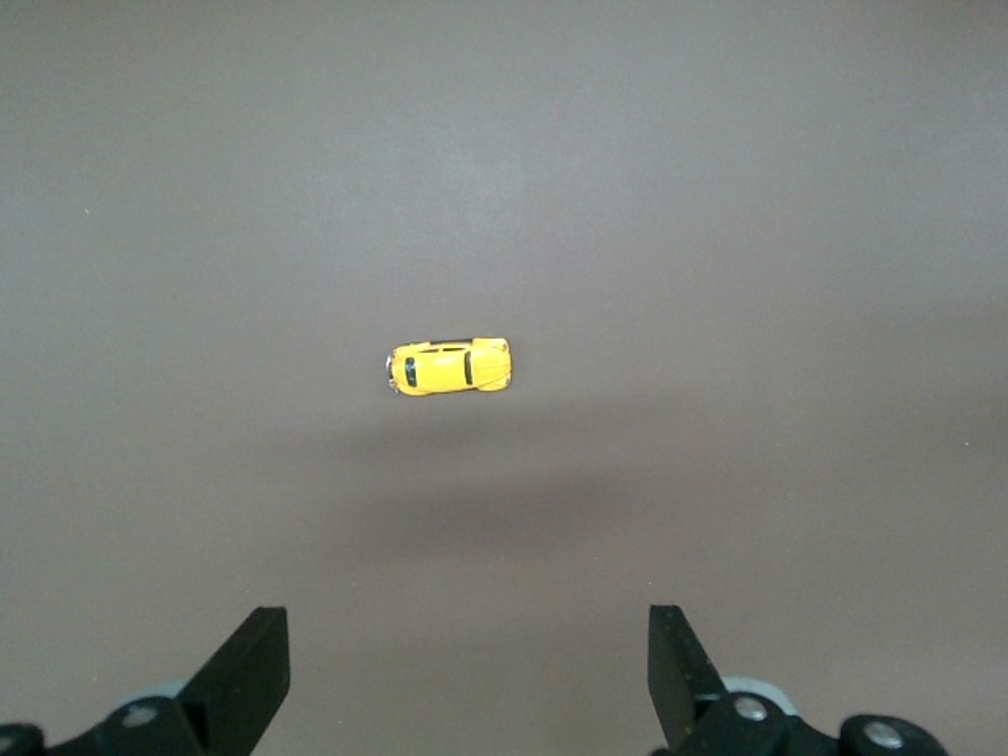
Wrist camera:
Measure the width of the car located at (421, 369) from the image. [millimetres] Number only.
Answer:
46
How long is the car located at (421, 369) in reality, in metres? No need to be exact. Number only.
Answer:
0.11
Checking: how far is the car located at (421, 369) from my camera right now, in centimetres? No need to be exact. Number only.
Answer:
53
